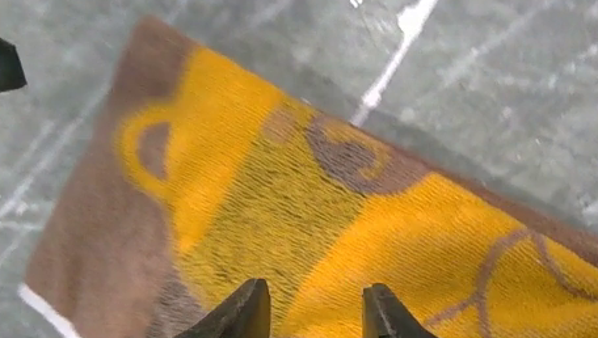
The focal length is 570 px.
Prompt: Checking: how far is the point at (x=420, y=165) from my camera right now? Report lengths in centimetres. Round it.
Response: 19 centimetres

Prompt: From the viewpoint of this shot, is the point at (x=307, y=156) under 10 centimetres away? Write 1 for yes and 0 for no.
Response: 0

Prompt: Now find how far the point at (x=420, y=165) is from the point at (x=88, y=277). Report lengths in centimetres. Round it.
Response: 14 centimetres

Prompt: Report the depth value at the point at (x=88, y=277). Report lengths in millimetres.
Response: 237 millimetres

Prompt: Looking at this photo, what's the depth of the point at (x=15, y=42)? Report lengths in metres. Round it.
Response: 0.32 metres

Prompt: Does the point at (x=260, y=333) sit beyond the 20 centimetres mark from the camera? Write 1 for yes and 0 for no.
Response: 0

